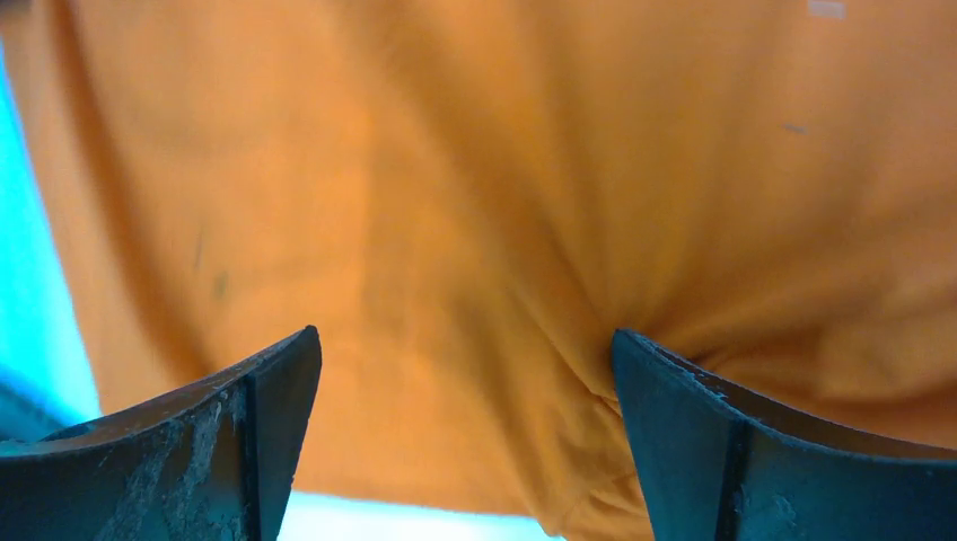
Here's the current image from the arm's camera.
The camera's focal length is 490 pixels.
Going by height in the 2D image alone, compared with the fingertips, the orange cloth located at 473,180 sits higher.
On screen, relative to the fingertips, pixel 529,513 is lower.
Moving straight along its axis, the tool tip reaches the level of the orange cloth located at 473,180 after 52 mm.
